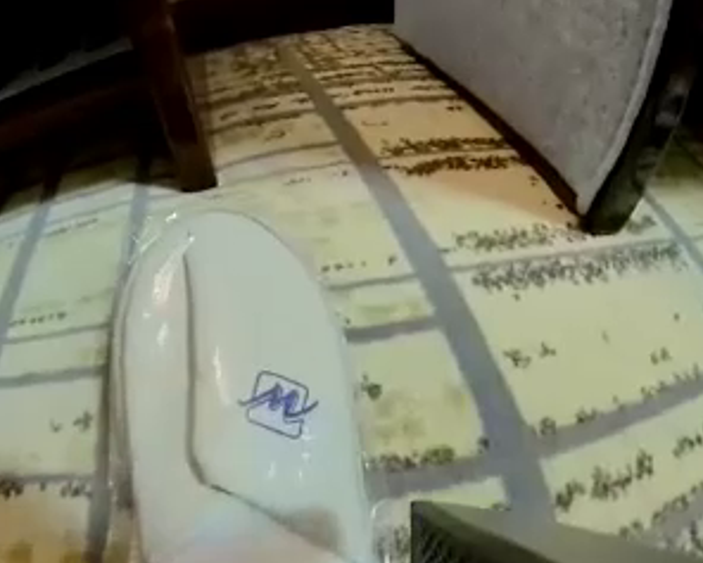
**the spot at pixel (x=195, y=124) or the spot at pixel (x=469, y=414) nearer to camera**
spot at pixel (x=469, y=414)

**Work out which of the spot at pixel (x=238, y=131) and the spot at pixel (x=307, y=464) is closer to the camera.**
spot at pixel (x=307, y=464)

**What depth would a depth sensor at the camera report for the spot at pixel (x=191, y=386), in cm? Number only.**
13.3

**Taking depth into account, what's the distance between the spot at pixel (x=179, y=433) and the spot at pixel (x=195, y=124), in cm? Number only.**
26.0

**Checking: how far is the spot at pixel (x=319, y=462) from the spot at pixel (x=469, y=414), in cm? Number only.**
10.9

**How far would I have to move to get from the spot at pixel (x=307, y=464) to the spot at pixel (x=238, y=131) in a straight line, in cm? Number only.**
38.5

**How far does the spot at pixel (x=319, y=462) lie from the point of view of this shot, in cm? Number only.**
13.4

